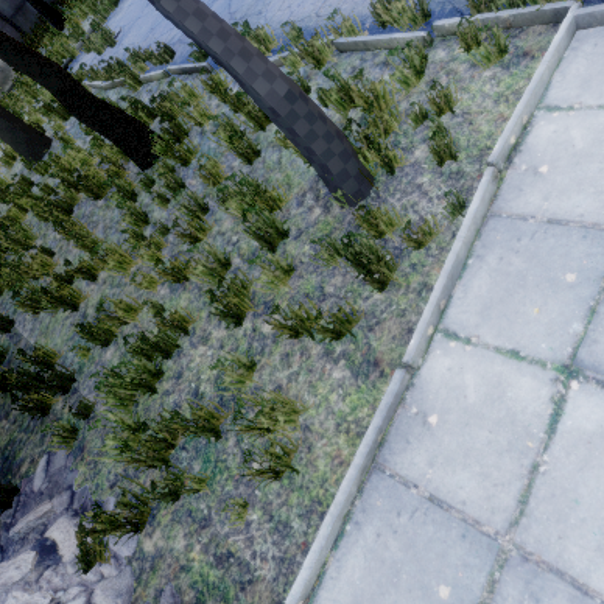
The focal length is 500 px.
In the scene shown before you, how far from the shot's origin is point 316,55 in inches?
238

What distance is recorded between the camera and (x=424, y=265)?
379cm

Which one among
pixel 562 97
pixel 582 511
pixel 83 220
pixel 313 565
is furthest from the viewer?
pixel 83 220

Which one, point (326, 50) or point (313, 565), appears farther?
point (326, 50)

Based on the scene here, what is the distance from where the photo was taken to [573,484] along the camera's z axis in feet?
8.21

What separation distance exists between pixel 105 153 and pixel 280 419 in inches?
266

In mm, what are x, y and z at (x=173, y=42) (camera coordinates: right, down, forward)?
(-2494, -5231, 10323)

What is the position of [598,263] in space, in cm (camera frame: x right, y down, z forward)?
(187, -24, 288)

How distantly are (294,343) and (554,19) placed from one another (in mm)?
3603

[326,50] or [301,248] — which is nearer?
[301,248]

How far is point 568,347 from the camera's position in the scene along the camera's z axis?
9.18 feet

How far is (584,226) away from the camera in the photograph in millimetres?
3042

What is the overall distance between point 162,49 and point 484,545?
1003cm

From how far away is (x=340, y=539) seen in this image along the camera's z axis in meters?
3.29

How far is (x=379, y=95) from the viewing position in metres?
4.85

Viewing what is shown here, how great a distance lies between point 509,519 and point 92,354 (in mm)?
5315

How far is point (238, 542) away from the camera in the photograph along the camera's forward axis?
3.82 meters

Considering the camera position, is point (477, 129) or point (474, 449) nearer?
point (474, 449)

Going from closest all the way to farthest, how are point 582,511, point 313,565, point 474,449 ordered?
1. point 582,511
2. point 474,449
3. point 313,565

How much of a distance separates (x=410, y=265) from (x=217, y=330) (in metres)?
2.16

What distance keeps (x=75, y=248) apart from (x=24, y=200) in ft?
12.2

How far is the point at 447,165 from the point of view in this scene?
13.4 feet

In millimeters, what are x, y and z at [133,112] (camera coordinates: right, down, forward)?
(-2861, -3330, 9142)
